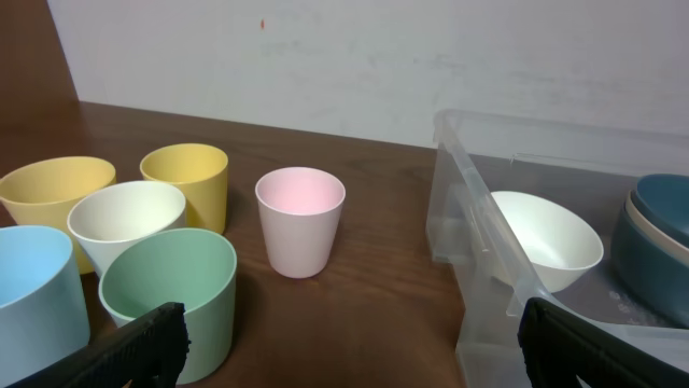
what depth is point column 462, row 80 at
54.6 cm.
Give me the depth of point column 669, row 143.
36.1 cm.
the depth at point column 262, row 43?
55.8 cm.
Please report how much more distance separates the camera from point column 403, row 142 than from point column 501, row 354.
41.5 cm.
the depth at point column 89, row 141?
52.1 cm.
